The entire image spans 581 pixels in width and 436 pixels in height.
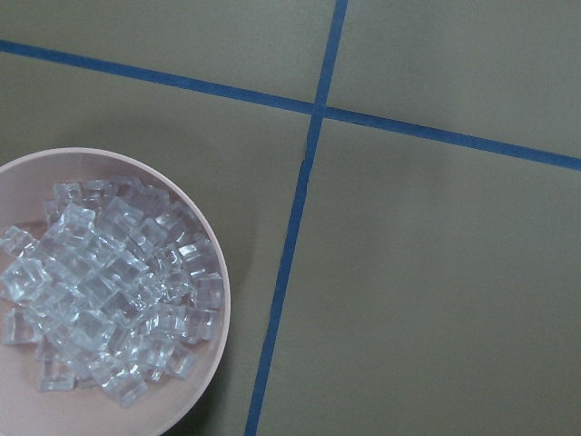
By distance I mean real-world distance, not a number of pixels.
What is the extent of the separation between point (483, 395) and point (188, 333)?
259mm

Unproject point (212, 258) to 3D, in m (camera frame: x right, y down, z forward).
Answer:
(-0.058, 0.031, 0.307)

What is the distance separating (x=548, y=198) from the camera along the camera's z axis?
36.5cm

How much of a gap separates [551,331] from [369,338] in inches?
6.25

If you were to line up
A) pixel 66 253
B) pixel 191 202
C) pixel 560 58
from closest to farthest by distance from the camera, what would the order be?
pixel 191 202 → pixel 66 253 → pixel 560 58

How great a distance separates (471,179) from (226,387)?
0.918ft

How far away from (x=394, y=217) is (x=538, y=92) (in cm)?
16.7

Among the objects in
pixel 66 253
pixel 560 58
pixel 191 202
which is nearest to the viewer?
pixel 191 202

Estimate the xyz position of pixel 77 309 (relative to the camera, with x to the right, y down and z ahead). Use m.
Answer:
(-0.159, 0.069, 0.311)

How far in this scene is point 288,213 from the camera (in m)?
0.366

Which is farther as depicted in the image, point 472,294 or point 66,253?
point 472,294

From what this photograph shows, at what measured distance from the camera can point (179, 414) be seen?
273mm

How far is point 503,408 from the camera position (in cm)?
36.6

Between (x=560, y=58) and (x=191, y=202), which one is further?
(x=560, y=58)

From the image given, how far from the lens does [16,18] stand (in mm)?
367

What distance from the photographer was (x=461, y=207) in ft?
1.200

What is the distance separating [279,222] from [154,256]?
0.108m

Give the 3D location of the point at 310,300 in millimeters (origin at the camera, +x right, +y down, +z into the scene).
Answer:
(16, 73, 366)

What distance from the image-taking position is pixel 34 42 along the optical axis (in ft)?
1.203

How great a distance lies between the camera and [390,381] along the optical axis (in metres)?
0.366

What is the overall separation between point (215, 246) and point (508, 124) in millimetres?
274

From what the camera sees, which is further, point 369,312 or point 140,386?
point 369,312

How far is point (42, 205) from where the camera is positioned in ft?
1.043
